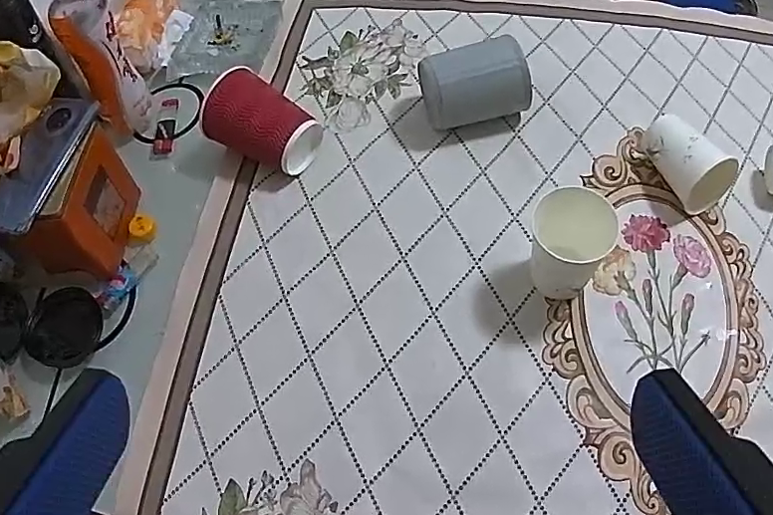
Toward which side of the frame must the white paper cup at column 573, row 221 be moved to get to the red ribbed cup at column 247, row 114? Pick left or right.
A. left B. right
A

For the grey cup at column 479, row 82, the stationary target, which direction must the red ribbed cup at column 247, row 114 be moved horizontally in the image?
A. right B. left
A

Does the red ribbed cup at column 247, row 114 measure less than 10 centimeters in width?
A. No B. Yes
B

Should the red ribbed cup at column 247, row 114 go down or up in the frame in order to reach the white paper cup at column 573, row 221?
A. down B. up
A

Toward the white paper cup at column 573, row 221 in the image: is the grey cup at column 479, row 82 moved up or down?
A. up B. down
B

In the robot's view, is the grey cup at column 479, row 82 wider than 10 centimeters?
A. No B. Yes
A

